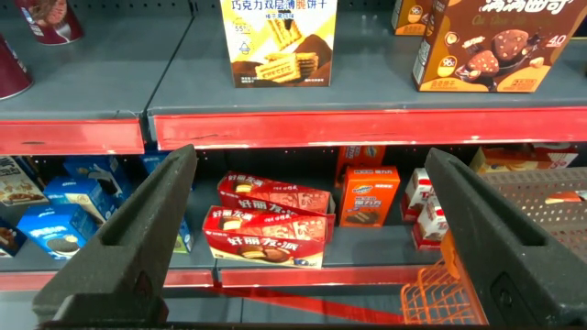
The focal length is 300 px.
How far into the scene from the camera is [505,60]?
13.23 inches

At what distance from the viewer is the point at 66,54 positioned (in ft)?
1.43

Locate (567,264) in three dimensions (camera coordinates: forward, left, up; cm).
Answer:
(7.1, -6.6, -2.4)

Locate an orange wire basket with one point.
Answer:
(444, 293)

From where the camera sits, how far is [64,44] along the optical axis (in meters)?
0.46

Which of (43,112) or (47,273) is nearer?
(43,112)

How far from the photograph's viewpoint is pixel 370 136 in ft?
1.16

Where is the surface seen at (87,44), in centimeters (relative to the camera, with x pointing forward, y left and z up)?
(45.4, 31.1, 18.2)

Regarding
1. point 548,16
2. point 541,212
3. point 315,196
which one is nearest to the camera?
point 548,16

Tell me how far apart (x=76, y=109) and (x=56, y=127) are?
2.9 centimetres

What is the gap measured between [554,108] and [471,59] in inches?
4.74

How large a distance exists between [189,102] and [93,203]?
39.3 centimetres

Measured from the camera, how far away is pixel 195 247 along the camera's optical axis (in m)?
0.66

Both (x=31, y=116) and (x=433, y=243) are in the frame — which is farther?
(x=433, y=243)

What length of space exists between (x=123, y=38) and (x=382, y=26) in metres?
0.42

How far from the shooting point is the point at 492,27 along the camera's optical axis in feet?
1.02

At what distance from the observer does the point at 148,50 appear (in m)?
0.44

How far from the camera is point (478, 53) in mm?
332
